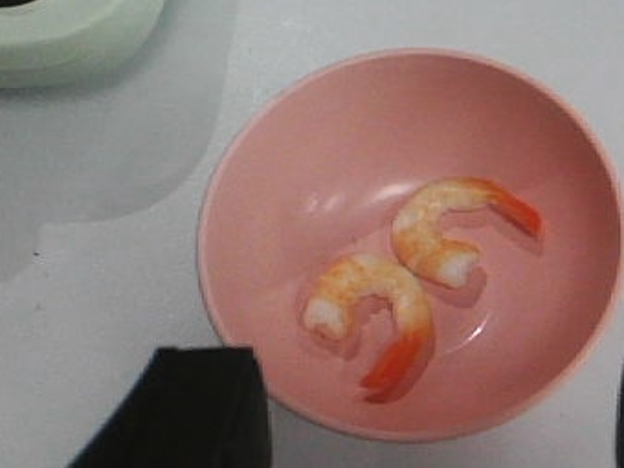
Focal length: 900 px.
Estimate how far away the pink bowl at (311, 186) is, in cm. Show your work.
Physical size: about 13.3 cm
Edge pixels: (281, 96), (546, 391)
Size in the image = sqrt((546 - 281)^2 + (391 - 96)^2) = 397 px
Distance = focal length * physical size / size in the image = 900 * 13.3 / 397 = 30.2 cm
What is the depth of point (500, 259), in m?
0.34
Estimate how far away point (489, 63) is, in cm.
32.1
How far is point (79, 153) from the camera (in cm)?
37.5
